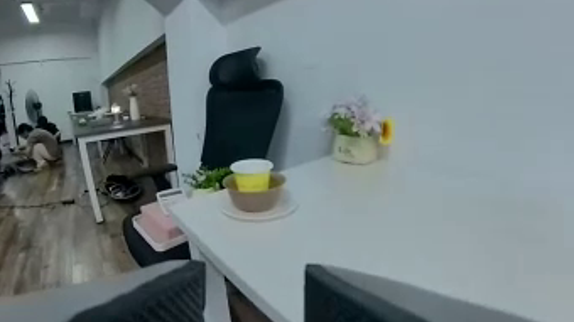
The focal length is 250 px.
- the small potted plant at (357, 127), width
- 0.171 m, roughly.
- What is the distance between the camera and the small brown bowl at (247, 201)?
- About 0.429 m.
